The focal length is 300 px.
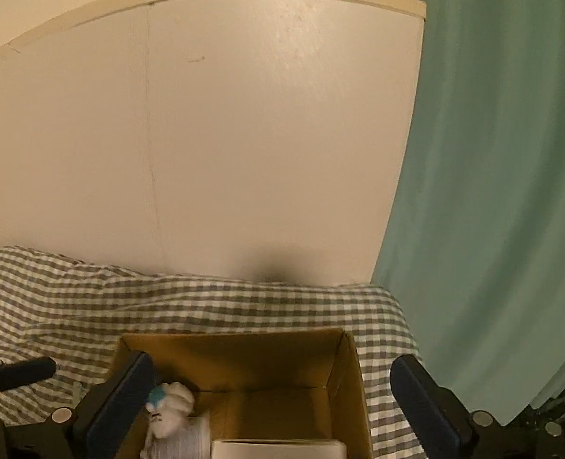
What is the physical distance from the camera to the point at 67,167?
0.36 m

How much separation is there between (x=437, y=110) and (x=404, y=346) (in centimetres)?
32.2

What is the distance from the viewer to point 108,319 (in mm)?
358

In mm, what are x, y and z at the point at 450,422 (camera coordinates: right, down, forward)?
(47, 51, 58)

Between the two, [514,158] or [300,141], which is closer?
[300,141]

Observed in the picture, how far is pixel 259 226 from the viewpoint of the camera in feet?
1.33

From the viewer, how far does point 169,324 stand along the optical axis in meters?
0.35

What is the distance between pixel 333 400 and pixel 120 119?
16.83 inches

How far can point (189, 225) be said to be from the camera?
0.41 metres

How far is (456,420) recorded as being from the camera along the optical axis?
0.06 m

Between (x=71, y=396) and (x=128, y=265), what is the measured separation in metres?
0.23

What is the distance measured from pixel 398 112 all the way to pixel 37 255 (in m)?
0.62

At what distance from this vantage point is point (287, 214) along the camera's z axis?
398 millimetres

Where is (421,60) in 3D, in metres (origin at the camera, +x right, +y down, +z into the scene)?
(0.171, -0.216, 0.295)

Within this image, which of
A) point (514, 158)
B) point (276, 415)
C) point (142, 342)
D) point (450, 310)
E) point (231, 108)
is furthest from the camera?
point (450, 310)

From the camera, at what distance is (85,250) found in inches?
16.93

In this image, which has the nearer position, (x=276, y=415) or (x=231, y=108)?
(x=276, y=415)

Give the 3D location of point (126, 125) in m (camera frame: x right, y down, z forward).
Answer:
(-0.204, -0.145, 0.337)

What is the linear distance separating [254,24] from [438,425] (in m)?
0.37

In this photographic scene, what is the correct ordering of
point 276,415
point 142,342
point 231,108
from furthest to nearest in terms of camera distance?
1. point 231,108
2. point 276,415
3. point 142,342

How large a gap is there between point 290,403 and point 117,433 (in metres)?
0.26

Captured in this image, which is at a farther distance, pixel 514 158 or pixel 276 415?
pixel 514 158

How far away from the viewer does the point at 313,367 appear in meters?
0.28
